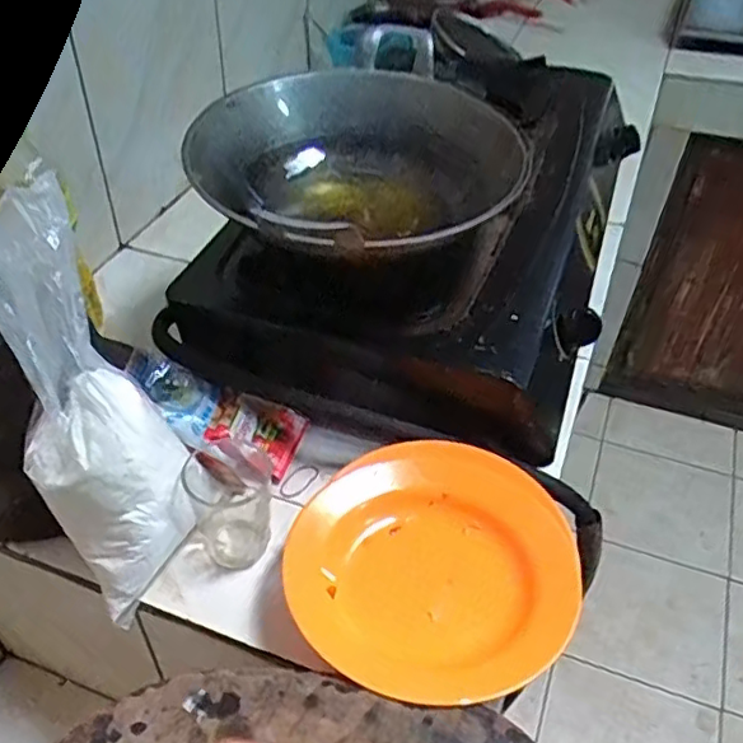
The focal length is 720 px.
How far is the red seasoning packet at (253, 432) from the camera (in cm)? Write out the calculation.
Endpoints: (213, 413), (296, 453)
Actual size ≈ 8.5 cm
Size in pixels = √((296 − 213)² + (453 − 413)²) = 92 px
Depth = focal length × actual size ÷ size in pixels = 720 × 8.5 ÷ 92 = 66.5 cm
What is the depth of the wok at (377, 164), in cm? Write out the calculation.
Endpoints: (181, 161), (530, 161)
Actual size ≈ 32.3 cm
Size in pixels = 530 − 181 = 349 px
Depth = focal length × actual size ÷ size in pixels = 720 × 32.3 ÷ 349 = 66.6 cm
